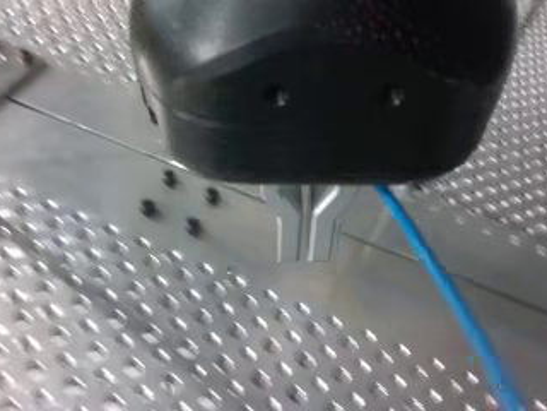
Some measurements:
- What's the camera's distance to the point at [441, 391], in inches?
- 11.3 inches
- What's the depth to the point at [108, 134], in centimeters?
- 36.6 centimeters
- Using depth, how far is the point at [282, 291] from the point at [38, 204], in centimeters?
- 15.6 centimeters
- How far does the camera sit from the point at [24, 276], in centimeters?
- 27.8 centimeters
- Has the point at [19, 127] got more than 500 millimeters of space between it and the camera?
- no
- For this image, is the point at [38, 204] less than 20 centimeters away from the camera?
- no
